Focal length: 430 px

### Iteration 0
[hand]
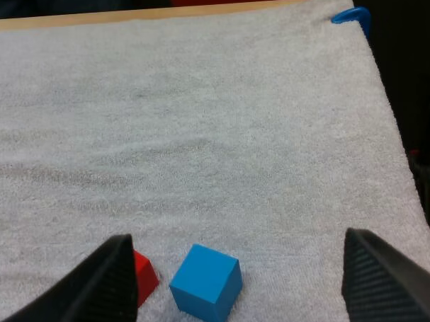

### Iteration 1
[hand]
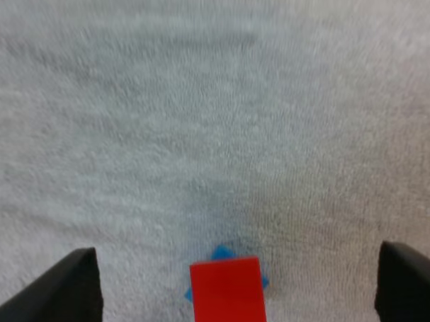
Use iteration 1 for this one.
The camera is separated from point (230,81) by 32.0 cm.
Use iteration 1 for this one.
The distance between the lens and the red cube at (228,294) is 23.8 cm.
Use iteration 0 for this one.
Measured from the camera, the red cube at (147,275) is 33.1 cm away.
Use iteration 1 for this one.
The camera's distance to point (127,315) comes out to 30.7 cm.
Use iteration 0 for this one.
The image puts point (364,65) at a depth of 52.7 cm.
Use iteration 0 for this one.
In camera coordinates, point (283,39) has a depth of 58.5 cm.
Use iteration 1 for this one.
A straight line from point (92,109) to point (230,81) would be 10.4 cm long.
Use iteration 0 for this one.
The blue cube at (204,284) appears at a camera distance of 30.8 cm.
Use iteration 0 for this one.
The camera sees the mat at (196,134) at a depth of 47.2 cm.
